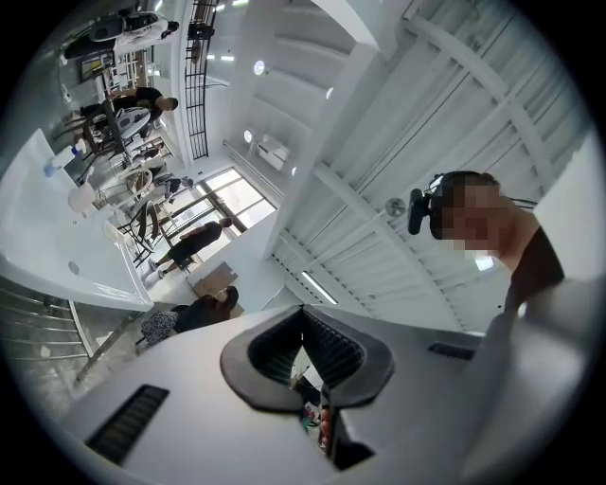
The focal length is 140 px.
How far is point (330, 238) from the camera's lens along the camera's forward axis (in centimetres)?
254.8

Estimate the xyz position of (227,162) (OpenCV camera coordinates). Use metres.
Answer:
(-3.465, -3.597, 5.888)

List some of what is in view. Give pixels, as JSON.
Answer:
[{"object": "table", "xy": [57, 250]}]

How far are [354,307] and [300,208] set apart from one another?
8.874 feet

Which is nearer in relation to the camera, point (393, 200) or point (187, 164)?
point (393, 200)

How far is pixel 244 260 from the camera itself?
14.782 feet

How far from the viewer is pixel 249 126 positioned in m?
5.606

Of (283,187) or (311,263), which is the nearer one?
(311,263)

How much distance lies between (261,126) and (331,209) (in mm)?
6021

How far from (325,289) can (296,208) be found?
6.731ft

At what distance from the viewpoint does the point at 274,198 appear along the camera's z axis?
237.05 inches

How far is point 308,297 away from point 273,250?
209.2cm

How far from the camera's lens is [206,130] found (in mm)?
4500

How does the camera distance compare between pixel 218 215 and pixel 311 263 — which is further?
pixel 218 215

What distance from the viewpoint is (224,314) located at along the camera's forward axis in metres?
1.262

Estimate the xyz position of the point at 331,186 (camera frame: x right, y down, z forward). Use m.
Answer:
(0.386, -0.655, 1.713)

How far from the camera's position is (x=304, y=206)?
8.147ft

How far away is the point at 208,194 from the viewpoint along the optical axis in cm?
525.4
